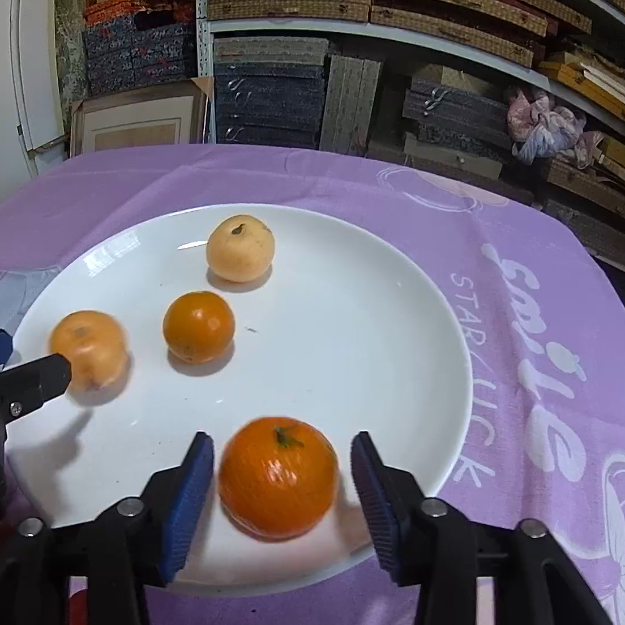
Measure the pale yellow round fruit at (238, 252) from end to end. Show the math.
Real size ≈ 4.5 cm
Edge pixels: (225, 279), (256, 218)
Size in pixels = √((256 − 225)² + (279 − 218)²) = 68 px
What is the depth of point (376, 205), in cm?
34.9
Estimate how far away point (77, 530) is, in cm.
6.7
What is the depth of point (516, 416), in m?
0.177
